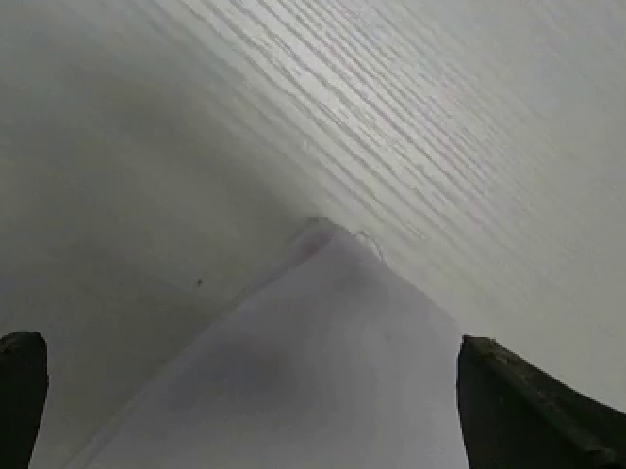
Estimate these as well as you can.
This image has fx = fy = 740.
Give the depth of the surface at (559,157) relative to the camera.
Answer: About 21.5cm from the camera.
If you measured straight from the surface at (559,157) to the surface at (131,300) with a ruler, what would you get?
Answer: My estimate is 12.7cm.
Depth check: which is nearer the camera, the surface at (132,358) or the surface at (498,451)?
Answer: The surface at (498,451), it seems.
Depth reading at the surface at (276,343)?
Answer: 21.2cm from the camera.
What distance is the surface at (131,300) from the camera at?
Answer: 20.3cm.
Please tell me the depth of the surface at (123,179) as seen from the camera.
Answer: 19.6cm from the camera.
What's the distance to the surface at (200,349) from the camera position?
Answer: Estimated at 20.9cm.
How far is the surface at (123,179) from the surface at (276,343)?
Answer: Around 6.3cm, point to point.
